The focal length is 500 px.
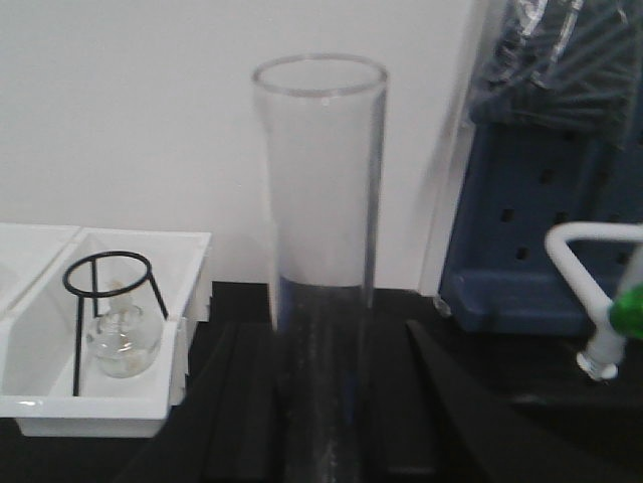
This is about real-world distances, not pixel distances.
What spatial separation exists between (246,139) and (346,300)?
54.4cm

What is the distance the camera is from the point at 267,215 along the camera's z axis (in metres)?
0.66

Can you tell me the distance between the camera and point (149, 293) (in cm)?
51.8

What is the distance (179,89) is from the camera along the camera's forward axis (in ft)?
1.92

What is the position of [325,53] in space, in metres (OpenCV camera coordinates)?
(0.004, -0.198, 0.566)

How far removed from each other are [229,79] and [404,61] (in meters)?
0.20

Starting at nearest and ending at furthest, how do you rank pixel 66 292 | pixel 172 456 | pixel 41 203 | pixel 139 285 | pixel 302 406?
pixel 172 456
pixel 302 406
pixel 139 285
pixel 66 292
pixel 41 203

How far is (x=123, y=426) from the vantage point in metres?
0.46

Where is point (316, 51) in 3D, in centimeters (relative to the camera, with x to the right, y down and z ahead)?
(-0.5, -20.0, 56.5)

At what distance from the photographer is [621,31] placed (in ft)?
1.57

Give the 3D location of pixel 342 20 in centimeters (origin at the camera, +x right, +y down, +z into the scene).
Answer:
(2.3, -23.0, 55.2)

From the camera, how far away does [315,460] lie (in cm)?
8.9

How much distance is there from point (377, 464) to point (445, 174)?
0.59m

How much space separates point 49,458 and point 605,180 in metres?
0.67

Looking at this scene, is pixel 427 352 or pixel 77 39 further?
pixel 77 39

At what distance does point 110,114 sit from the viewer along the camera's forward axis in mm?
598

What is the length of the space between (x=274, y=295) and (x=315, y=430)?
0.03 meters

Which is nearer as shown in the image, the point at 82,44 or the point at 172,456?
the point at 172,456

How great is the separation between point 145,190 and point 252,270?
0.18 meters

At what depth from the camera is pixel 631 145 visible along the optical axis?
1.927 feet

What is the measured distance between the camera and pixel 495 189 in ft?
2.02

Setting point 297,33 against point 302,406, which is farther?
point 297,33

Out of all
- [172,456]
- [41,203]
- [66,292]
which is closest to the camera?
[172,456]
